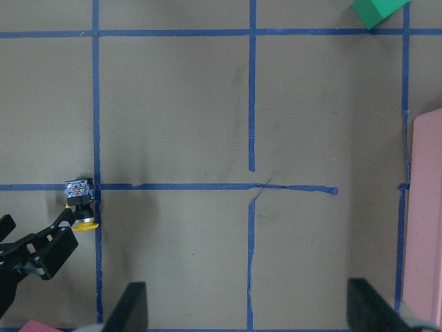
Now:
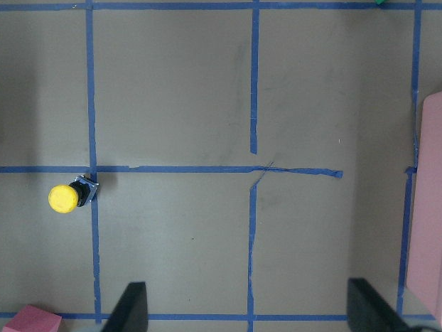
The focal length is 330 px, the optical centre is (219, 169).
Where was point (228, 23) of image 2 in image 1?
[226, 48]
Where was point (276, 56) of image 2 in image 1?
[272, 79]
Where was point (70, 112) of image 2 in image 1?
[76, 133]
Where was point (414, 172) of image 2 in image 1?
[407, 188]
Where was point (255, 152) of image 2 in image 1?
[253, 170]
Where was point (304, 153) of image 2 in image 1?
[300, 171]
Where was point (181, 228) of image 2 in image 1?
[182, 244]
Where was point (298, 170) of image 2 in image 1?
[294, 187]
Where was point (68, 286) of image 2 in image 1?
[71, 301]
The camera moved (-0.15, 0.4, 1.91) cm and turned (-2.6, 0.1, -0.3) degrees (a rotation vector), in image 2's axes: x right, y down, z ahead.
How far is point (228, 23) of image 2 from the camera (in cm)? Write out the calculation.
Match in image 1: (226, 48)
Lens distortion: small
Without the rotation = (226, 48) rotated by (2.6, -0.1, 0.3) degrees = (226, 31)
Shift in y = 31 − 23 = 8 px, too small to triangulate
Depth by eye ≈ 47.8 cm
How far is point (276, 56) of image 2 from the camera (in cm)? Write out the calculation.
Match in image 1: (272, 79)
Lens distortion: small
Without the rotation = (272, 79) rotated by (2.6, -0.1, 0.3) degrees = (273, 63)
Shift in y = 63 − 56 = 7 px, too small to triangulate
Depth by eye ≈ 48.2 cm
